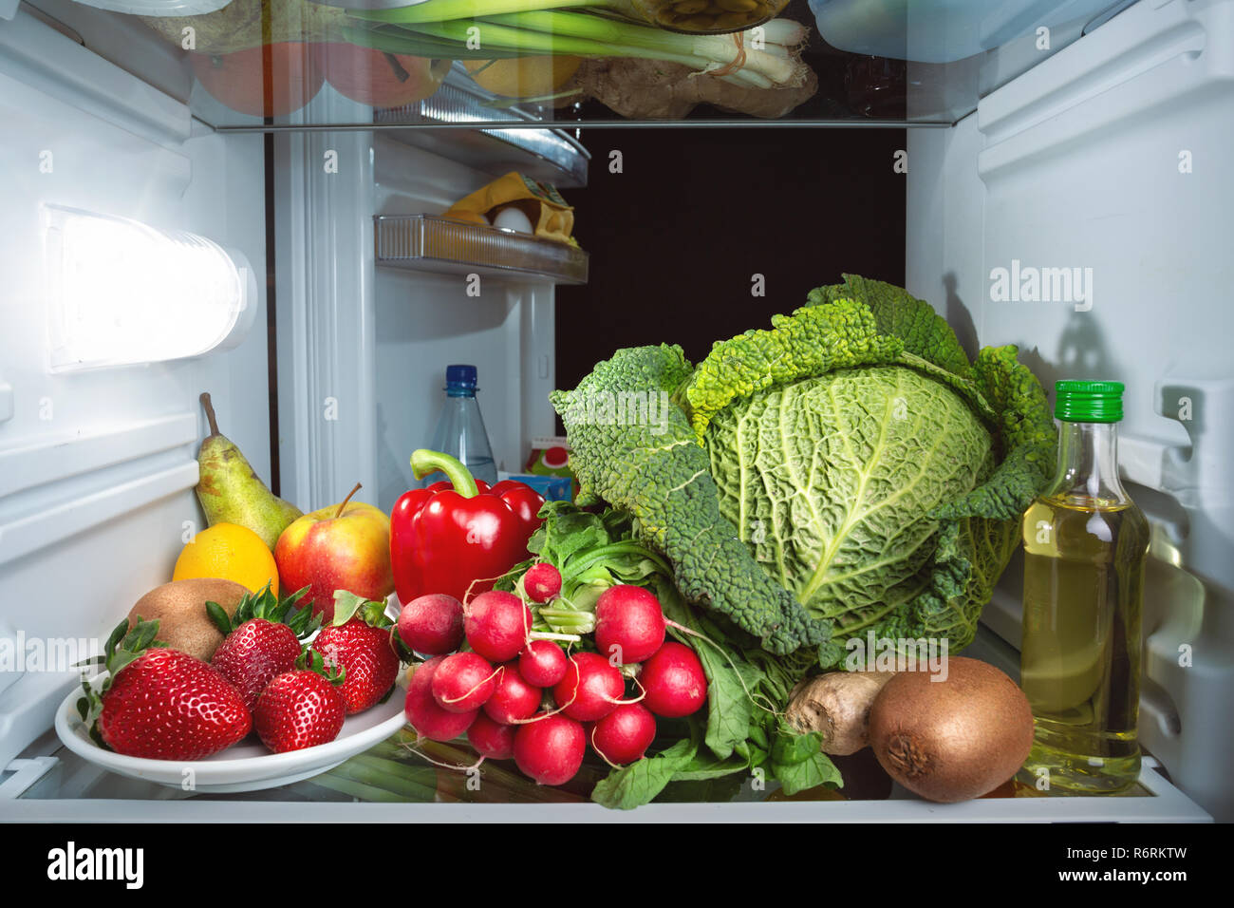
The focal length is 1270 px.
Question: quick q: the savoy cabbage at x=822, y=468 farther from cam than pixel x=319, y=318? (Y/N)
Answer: N

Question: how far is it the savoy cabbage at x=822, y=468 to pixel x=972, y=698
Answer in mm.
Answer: Close to 153 mm.

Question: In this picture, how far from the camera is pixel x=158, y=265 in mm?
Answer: It's 686 mm away.

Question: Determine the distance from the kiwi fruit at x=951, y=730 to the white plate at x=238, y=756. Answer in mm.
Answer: 307 mm or so.

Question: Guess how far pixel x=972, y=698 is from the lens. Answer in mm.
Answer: About 536 mm.

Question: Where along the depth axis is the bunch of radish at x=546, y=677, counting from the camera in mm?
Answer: It's 552 mm away.

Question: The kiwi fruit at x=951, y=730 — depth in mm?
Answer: 525 mm, roughly.

